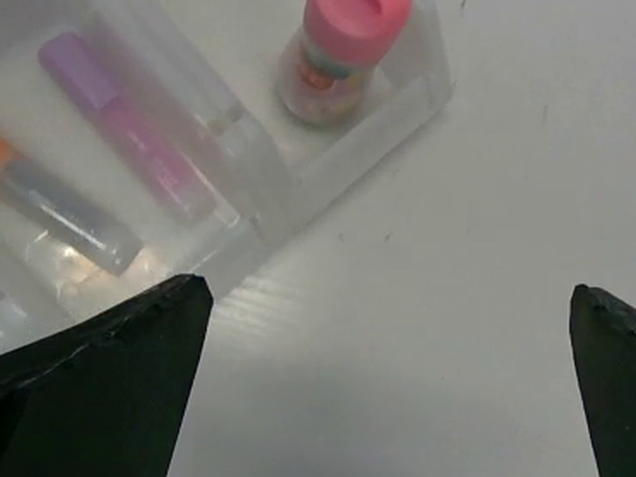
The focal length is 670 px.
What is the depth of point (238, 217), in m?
0.360
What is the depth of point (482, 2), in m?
0.436
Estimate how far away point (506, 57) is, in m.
0.434
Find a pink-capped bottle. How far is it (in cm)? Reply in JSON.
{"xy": [347, 36], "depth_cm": 27.3}
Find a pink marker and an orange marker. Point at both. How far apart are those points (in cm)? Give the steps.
Pink marker: pixel (130, 127), depth ≈ 34.4 cm
Orange marker: pixel (16, 182), depth ≈ 32.8 cm
Gap across the image ≈ 5.8 cm
Depth gap = 34.4 - 32.8 = 1.6 cm
Straight-line distance = sqrt(gap across the image^2 + depth gap^2) = sqrt(5.8^2 + 1.6^2) = 6.0 cm
